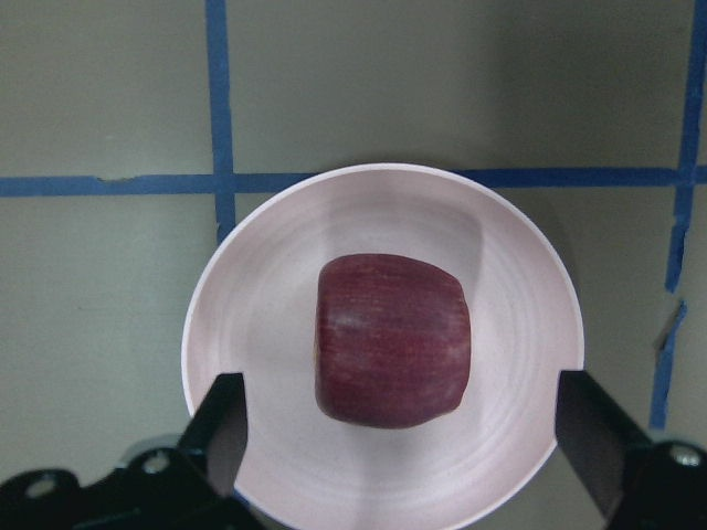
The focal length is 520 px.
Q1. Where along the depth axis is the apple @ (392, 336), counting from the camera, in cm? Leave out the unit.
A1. 19.6

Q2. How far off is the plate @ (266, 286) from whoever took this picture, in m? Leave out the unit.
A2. 0.260

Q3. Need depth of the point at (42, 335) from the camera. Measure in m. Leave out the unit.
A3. 0.270

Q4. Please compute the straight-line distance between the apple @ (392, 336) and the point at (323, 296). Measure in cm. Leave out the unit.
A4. 3.3

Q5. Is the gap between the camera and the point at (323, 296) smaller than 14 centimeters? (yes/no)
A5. no

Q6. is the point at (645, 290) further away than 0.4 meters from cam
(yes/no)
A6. no

